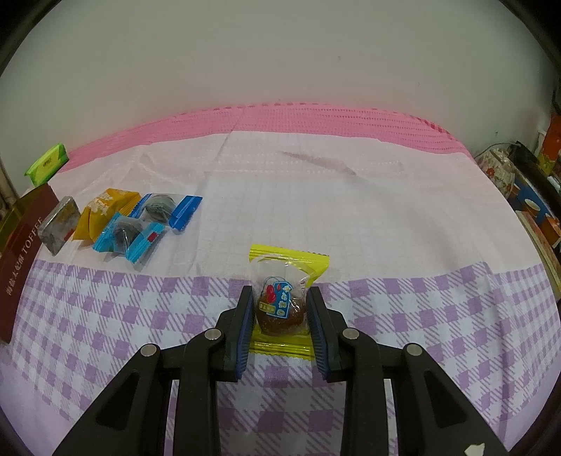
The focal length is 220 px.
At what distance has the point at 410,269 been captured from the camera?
13.5 cm

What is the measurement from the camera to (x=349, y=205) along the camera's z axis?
7.04 inches

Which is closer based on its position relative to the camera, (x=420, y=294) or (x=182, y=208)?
(x=420, y=294)

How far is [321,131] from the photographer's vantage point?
0.288m

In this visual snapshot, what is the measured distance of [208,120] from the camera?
0.336 metres

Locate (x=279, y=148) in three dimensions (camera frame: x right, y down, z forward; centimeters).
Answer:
(0.2, -10.7, 24.7)

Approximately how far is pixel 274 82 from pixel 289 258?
343 millimetres

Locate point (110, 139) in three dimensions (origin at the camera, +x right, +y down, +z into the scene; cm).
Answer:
(-37.4, -21.9, 33.8)

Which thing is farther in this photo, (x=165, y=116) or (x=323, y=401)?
(x=165, y=116)

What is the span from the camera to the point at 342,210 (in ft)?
0.574

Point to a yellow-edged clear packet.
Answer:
(284, 302)

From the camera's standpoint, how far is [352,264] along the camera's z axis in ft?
0.458

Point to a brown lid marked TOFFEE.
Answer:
[21, 253]

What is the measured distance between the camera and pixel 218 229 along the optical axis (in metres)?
0.162

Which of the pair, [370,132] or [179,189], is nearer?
[179,189]

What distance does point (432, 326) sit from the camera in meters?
0.105

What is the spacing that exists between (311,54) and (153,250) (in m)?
0.372

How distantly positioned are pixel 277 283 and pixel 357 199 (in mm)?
120

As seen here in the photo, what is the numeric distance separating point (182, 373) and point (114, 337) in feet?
0.306
